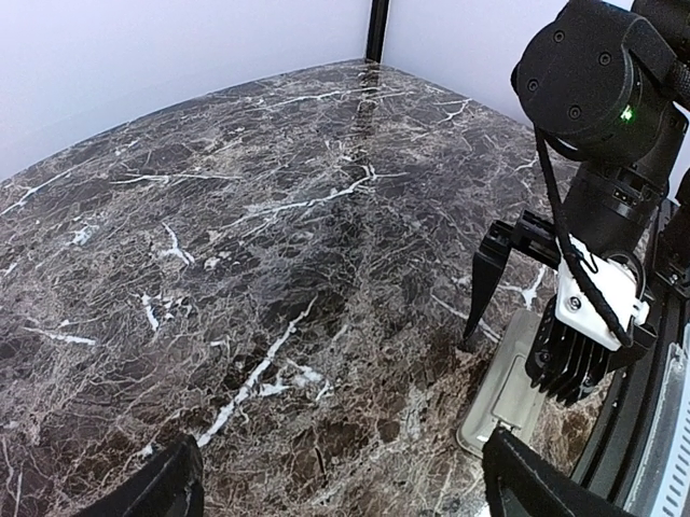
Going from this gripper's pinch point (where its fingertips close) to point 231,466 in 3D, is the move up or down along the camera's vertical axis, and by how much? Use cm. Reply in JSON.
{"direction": "down", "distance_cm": 7.4}

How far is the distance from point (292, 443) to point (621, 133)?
9.65 inches

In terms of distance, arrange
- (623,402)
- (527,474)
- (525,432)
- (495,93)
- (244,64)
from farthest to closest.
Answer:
1. (495,93)
2. (244,64)
3. (623,402)
4. (525,432)
5. (527,474)

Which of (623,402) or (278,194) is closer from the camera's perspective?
(623,402)

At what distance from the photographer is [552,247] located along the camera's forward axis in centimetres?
18.9

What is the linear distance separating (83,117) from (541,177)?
71.1 cm

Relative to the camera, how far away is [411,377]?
252mm

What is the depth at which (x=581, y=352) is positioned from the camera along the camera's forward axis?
129 mm

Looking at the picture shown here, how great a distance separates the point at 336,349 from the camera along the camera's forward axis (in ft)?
0.869

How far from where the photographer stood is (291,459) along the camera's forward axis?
0.677ft

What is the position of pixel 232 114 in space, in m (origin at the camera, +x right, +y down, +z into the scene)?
(-0.159, -0.223, 0.523)

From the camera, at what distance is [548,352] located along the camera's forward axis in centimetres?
13.3

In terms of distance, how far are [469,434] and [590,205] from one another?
15.7cm

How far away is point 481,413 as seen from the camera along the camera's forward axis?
214 mm

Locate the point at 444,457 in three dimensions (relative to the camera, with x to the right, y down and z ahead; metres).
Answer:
(0.071, 0.128, 0.211)

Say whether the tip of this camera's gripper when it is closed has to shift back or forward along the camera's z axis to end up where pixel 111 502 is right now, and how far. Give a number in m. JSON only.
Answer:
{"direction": "back", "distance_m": 0.038}

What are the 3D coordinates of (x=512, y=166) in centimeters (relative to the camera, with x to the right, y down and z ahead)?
(25.5, -13.6, 48.2)

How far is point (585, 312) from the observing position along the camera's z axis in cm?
13.9

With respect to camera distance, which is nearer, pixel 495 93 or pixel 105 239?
pixel 105 239

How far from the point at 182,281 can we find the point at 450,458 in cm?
24.8

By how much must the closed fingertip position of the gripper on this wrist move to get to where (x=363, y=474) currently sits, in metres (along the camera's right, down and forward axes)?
(0.015, 0.078, 0.110)

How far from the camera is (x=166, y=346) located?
0.829ft

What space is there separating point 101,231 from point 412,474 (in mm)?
358

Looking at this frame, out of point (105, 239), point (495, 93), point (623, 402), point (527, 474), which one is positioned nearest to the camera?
point (527, 474)

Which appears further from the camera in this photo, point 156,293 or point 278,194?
point 278,194

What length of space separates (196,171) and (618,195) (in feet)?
1.353

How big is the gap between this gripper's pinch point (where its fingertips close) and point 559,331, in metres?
0.107
